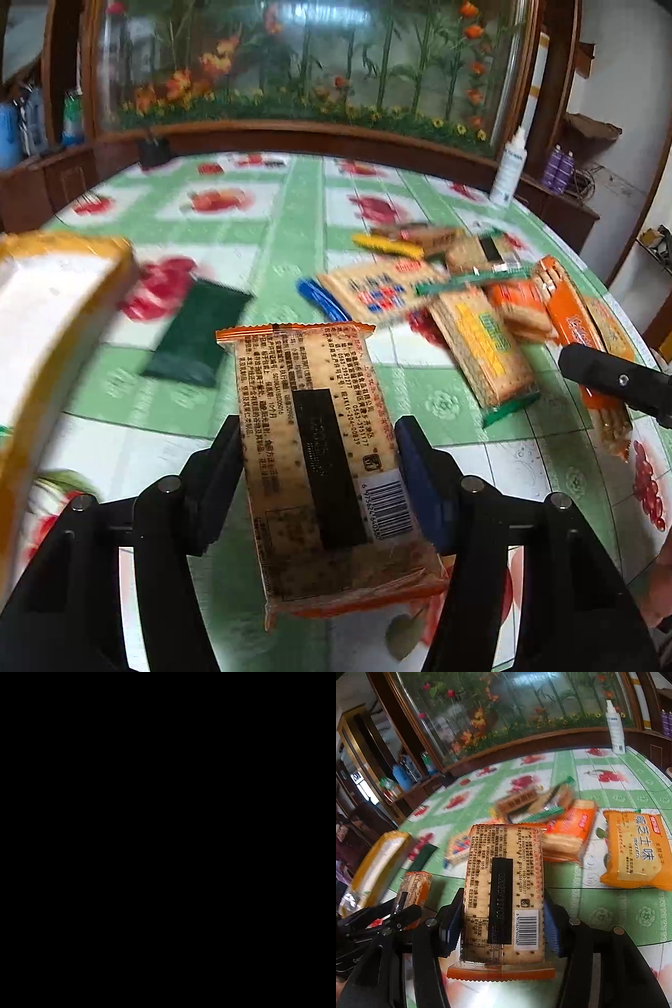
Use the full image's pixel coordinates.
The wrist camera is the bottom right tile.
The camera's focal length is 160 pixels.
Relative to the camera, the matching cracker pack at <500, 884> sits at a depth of 10.1 cm.
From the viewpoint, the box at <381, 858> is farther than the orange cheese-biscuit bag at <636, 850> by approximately 29.6 cm.
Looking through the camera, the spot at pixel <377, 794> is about 170.7 cm away.
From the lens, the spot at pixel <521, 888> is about 10.0 cm away.
